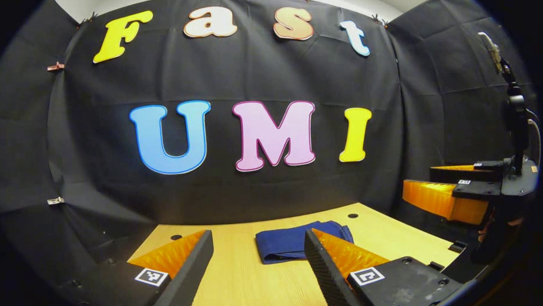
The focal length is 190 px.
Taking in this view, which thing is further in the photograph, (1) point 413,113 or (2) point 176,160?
(1) point 413,113

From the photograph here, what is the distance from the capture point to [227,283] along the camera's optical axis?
0.453 metres

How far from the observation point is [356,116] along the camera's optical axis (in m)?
0.905

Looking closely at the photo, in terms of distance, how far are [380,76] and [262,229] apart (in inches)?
47.14

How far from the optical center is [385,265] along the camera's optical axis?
6.6 centimetres

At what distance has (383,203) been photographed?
3.416 feet

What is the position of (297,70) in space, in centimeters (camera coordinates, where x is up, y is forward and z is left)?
(42.7, 79.9, -12.1)

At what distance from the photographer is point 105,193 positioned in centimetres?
61.1

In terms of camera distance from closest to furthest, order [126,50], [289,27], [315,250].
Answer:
[315,250] → [126,50] → [289,27]

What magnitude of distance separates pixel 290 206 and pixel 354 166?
415 mm

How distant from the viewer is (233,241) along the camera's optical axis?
2.367ft

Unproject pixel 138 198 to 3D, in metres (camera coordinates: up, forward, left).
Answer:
(-0.241, 0.685, 0.598)

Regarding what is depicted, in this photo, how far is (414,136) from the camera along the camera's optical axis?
97.1 cm

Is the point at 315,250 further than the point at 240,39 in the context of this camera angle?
No

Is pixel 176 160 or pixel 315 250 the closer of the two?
pixel 315 250

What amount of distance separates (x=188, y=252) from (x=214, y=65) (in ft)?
2.620

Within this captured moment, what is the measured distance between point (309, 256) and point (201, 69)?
0.808 meters

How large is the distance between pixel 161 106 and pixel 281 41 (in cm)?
64.6

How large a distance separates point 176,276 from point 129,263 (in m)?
0.030

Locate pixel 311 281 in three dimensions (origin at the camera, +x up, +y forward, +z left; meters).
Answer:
(-0.452, 0.451, -0.129)

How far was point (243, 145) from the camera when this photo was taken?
76.3 cm

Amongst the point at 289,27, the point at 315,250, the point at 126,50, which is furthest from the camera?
the point at 289,27

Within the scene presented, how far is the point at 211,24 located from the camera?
672mm
